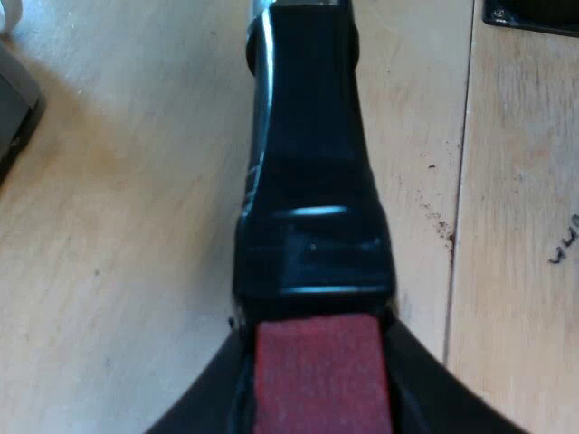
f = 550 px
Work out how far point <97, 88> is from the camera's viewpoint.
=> The depth is 13.5 inches.
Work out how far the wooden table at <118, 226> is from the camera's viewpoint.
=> The depth is 11.5 inches.
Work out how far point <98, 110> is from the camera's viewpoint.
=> The depth is 13.1 inches.
